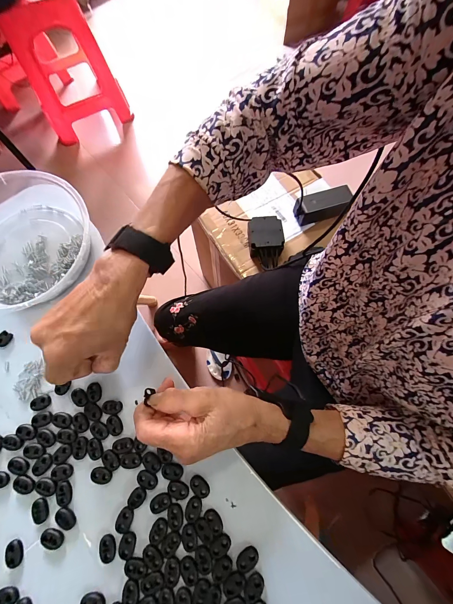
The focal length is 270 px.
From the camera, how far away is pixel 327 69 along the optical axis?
206 mm

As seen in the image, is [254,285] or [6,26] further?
[6,26]

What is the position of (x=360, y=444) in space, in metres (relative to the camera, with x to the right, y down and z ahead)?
(0.137, 0.146, 0.272)

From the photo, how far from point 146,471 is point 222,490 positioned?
8.2 centimetres

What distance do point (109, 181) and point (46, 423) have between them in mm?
1540

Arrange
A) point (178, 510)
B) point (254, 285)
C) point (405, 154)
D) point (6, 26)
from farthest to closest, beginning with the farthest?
point (6, 26), point (254, 285), point (178, 510), point (405, 154)

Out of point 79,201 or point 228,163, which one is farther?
point 79,201

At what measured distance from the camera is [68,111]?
135.8 cm

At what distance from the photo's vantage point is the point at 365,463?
0.27m

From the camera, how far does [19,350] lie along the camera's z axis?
0.32 meters

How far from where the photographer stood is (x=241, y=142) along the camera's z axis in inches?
9.92

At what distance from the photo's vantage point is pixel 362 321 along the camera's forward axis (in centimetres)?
32.8

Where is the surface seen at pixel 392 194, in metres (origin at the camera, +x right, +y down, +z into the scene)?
(0.150, -0.097, 0.241)

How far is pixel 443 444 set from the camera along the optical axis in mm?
262

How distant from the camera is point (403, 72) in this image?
0.612ft

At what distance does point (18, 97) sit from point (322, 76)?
7.111ft

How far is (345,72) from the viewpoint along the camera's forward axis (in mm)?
201

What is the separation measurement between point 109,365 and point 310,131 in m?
0.31

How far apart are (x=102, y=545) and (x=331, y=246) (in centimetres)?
39.0

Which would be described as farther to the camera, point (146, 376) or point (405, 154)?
point (146, 376)

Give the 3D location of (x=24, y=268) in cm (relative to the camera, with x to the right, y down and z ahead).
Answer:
(-26.3, -4.3, 34.8)

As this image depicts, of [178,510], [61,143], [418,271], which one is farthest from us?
[61,143]

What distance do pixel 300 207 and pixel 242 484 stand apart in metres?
0.54
